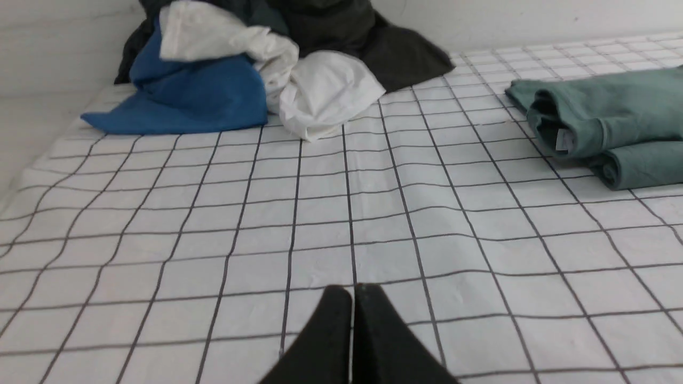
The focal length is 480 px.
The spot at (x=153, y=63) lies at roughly 62.3 centimetres from the camera.
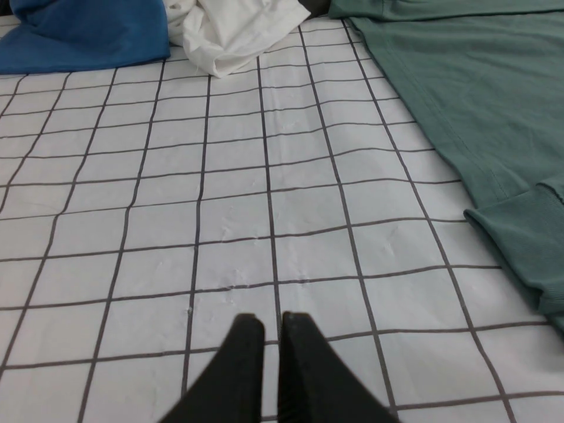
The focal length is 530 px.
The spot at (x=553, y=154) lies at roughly 36.8 centimetres from the camera.
